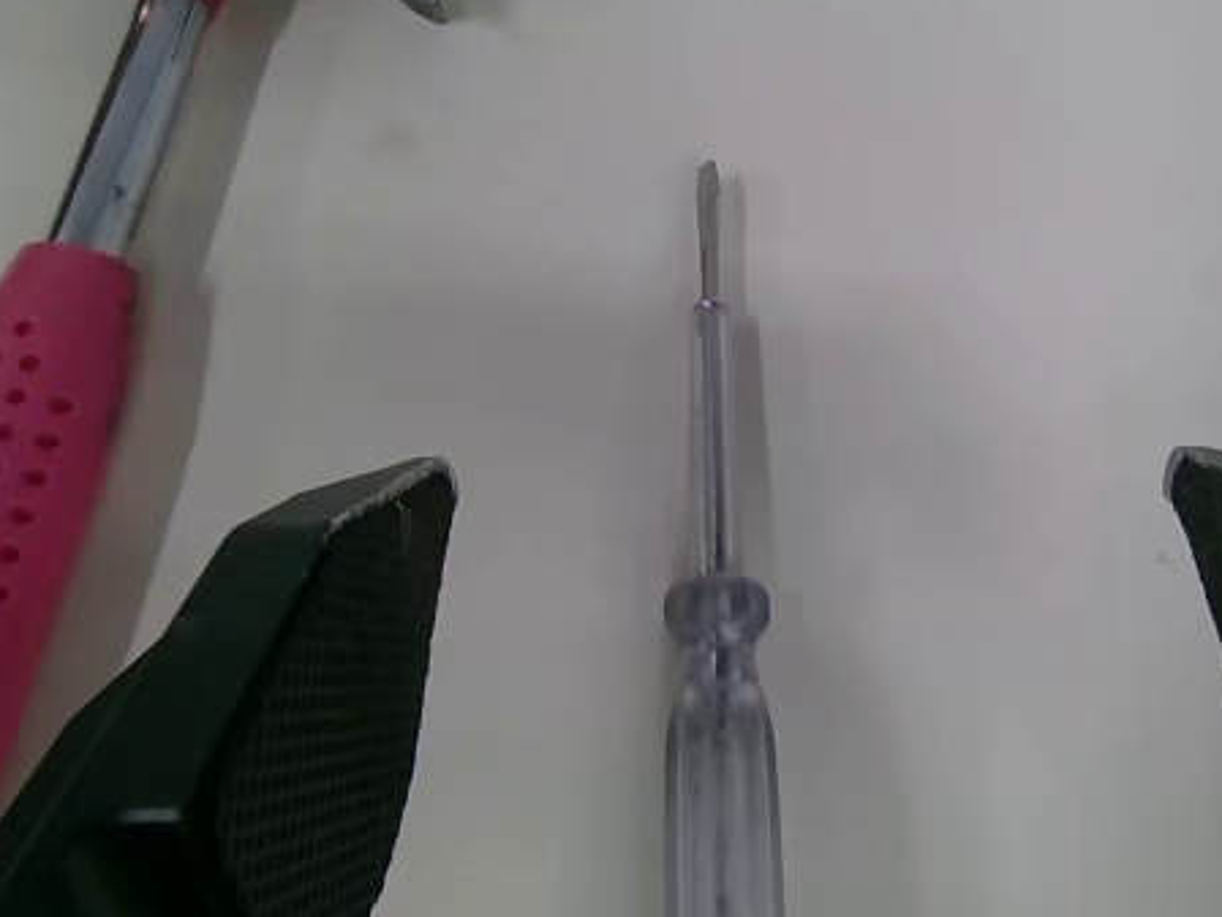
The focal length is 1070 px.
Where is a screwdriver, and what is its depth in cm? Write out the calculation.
Location: (725, 831)
Edge pixels: (664, 612), (767, 608)
Span in pixels = √((767 - 664)² + (612 - 608)²) = 103 px
Real span ≈ 1.3 cm
Depth = focal length × real span / span in pixels = 1070 × 1.3 / 103 = 13.5 cm
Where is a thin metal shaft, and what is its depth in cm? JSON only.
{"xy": [121, 159], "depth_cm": 14.9}
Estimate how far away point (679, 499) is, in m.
0.142
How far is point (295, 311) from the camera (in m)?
0.149
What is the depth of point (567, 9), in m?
0.168
